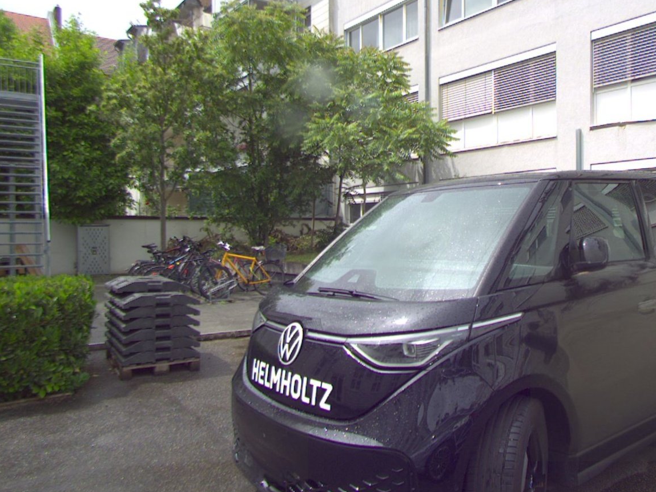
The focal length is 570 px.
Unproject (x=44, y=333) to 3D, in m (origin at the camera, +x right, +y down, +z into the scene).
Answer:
(-2.53, 0.75, 5.47)

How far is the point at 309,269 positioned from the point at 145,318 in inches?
116

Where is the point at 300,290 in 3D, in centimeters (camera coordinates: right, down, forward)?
(-17, 28, 375)

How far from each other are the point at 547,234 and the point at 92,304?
461cm

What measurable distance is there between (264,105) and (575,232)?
1299cm

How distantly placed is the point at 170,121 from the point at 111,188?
4.52 metres

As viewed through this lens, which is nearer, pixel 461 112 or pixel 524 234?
pixel 524 234

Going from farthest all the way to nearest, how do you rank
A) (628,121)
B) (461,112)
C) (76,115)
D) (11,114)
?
(76,115)
(461,112)
(11,114)
(628,121)

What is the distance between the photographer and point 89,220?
17367mm

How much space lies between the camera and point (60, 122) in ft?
60.4

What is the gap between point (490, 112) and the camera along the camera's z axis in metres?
15.6

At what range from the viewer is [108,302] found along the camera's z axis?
693 cm

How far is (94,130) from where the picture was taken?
1756cm

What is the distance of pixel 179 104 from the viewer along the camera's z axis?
1411 cm

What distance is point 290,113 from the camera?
14844 mm

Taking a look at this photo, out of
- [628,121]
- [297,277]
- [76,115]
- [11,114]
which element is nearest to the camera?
[297,277]

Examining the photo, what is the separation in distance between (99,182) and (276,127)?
6.22m

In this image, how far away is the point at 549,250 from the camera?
16.7 ft

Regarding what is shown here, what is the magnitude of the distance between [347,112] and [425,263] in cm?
1046

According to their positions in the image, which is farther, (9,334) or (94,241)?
(94,241)

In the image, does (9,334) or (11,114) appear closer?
(9,334)

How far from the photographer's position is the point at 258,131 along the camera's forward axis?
48.9ft

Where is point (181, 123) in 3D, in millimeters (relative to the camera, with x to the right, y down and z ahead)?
(-3710, -3056, 15025)
